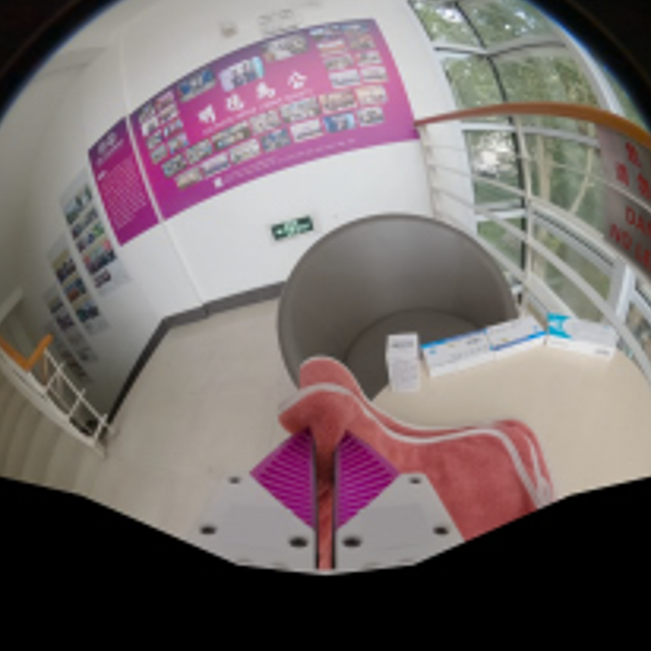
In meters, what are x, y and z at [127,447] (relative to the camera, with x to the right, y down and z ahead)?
(-1.419, 0.876, 1.447)

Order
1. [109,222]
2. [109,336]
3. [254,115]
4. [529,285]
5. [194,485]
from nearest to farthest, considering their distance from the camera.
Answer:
1. [529,285]
2. [194,485]
3. [254,115]
4. [109,222]
5. [109,336]

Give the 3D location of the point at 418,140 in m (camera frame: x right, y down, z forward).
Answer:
(0.696, -1.381, 1.638)

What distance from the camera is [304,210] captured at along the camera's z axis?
6.702 ft

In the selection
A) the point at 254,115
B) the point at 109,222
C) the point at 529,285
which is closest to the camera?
the point at 529,285

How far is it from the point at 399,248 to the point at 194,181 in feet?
6.030

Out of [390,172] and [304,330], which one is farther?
[390,172]

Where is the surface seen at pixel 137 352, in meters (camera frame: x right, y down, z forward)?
(-2.401, 0.344, 2.926)

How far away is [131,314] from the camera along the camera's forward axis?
2.600 meters

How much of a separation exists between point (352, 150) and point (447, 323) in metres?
1.530

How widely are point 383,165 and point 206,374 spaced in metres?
2.033

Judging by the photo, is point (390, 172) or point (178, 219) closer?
point (390, 172)

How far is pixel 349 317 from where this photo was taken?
993 millimetres

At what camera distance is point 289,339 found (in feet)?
2.805

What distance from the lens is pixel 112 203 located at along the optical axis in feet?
6.038

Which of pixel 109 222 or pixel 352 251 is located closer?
pixel 352 251

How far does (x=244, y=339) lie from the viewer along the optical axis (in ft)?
6.884

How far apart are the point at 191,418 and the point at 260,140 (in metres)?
2.010

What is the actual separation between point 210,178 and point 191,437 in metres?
1.898

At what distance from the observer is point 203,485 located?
3.715 feet

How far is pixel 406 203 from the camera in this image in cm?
196.5

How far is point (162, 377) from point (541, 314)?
3219mm

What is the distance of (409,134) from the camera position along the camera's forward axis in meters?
1.610
